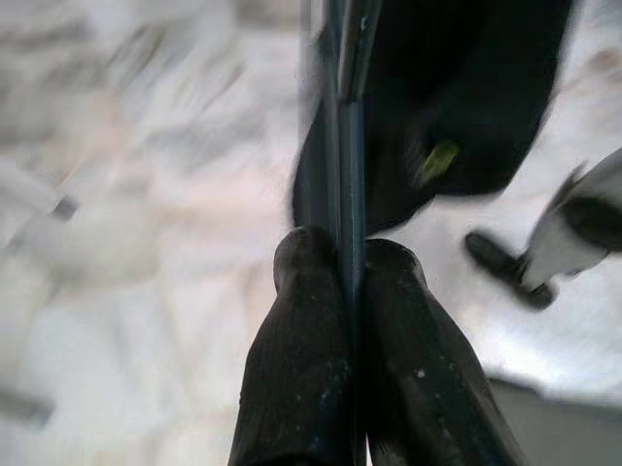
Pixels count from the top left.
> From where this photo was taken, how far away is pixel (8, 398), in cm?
It's 76.7 cm away.
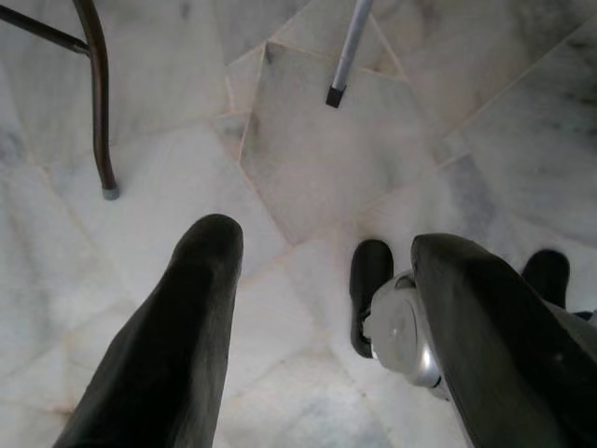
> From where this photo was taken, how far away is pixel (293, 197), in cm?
It's 63.9 cm away.
